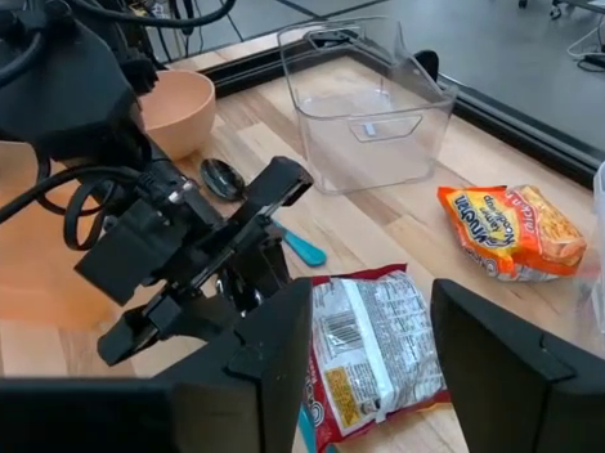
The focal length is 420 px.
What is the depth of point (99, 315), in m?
0.373
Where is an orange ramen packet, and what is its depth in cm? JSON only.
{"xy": [520, 238], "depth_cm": 36.3}
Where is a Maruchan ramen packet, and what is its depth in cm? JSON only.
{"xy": [375, 373], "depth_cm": 29.1}
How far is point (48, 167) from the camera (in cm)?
22.8
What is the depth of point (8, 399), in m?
0.035
